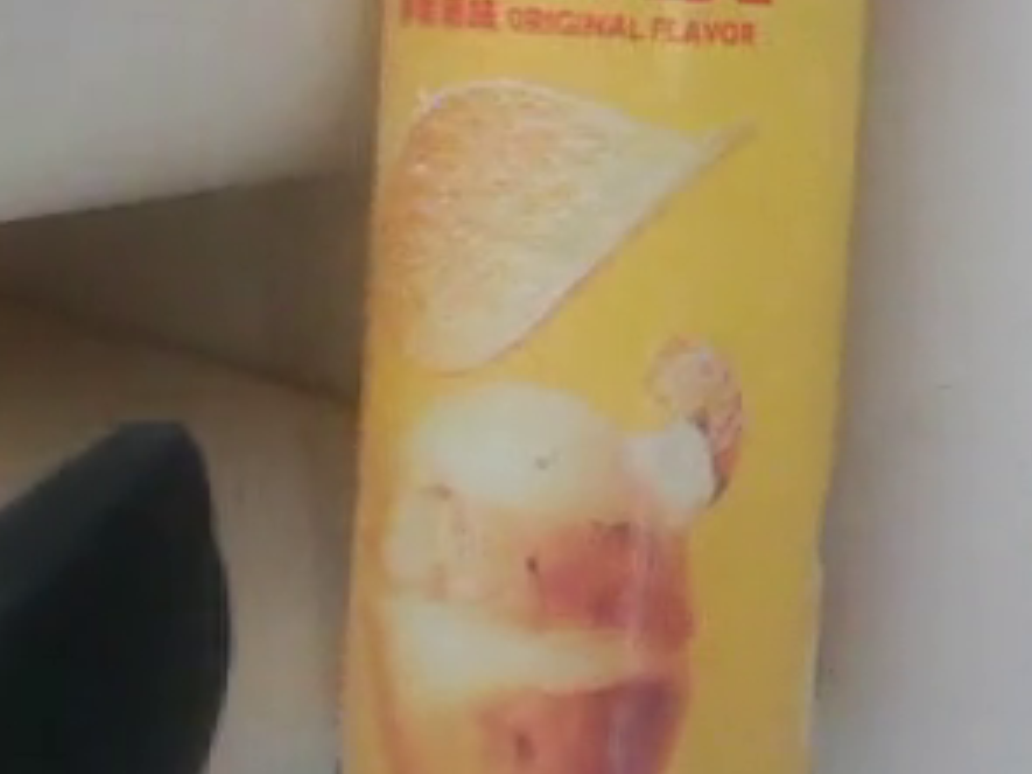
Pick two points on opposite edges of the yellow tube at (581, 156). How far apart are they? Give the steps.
Physical size ≈ 5.8 cm
Edges: (378, 141), (852, 178)
Apparent size = √((852 − 378)² + (178 − 141)²) = 475 px
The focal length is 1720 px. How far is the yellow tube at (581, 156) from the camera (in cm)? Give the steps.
Depth = focal length × physical size / apparent size = 1720 × 5.8 / 475 = 21.0 cm
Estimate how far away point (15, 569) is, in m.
0.10
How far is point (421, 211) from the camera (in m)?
0.20
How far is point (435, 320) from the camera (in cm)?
19.9
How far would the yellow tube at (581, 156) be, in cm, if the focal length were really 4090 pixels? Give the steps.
Depth = focal length × physical size / apparent size = 4090 × 5.8 / 475 = 49.9 cm
